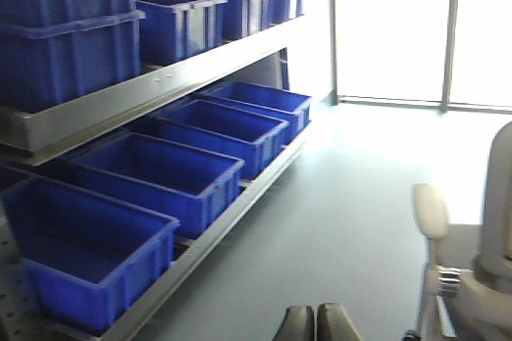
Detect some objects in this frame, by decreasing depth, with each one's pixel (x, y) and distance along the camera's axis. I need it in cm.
- blue plastic bin: [292, 108]; 272.8 cm
- blue plastic bin: [256, 139]; 237.2 cm
- blue plastic bin: [193, 186]; 195.7 cm
- blue plastic bin: [87, 257]; 142.5 cm
- blue plastic bin: [172, 31]; 135.8 cm

